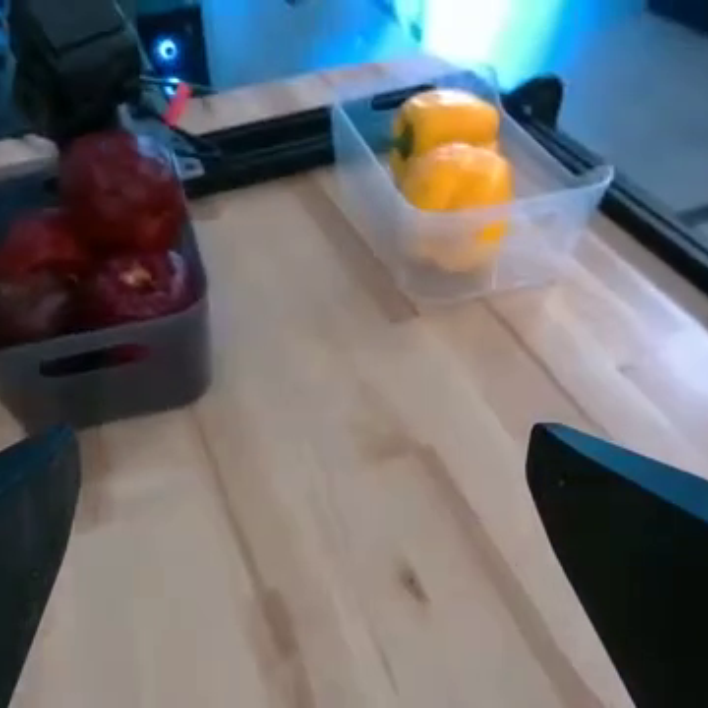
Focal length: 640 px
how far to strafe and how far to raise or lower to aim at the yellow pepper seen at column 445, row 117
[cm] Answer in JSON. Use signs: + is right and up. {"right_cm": 11.9, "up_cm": 5.5}
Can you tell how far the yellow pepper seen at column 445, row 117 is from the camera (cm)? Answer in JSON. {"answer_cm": 45.9}
